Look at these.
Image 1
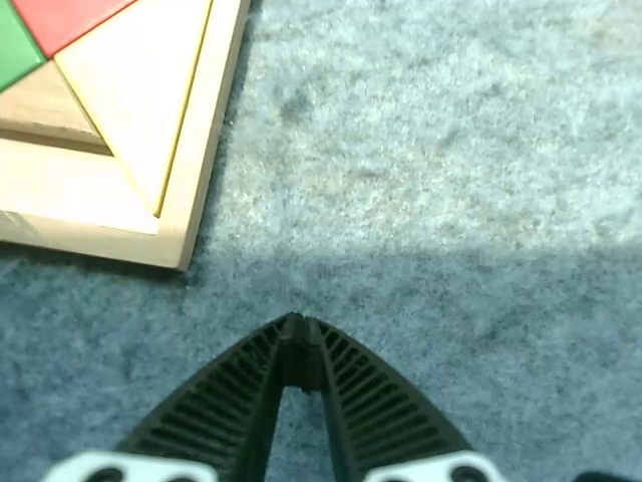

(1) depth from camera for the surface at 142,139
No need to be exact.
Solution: 0.14 m
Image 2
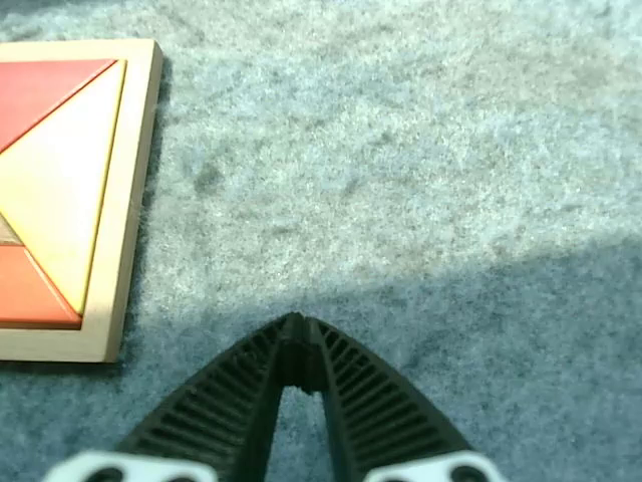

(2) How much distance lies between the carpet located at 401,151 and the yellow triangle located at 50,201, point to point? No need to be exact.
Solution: 0.12 m
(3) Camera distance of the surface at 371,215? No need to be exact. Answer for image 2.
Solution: 0.16 m
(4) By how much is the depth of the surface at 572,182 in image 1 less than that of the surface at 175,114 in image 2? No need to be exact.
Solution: 0.03 m
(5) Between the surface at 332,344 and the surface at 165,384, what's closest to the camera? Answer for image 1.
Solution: the surface at 332,344
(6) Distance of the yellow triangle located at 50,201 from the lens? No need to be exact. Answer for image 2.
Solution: 0.16 m
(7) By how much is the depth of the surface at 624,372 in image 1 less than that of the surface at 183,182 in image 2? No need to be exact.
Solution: 0.03 m
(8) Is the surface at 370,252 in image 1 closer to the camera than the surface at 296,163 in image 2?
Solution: yes
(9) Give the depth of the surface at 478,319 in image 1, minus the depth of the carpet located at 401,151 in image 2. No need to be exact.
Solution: -0.03 m
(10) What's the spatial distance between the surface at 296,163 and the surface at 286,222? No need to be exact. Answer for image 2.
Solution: 0.02 m
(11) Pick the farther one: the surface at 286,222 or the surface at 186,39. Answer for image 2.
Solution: the surface at 186,39
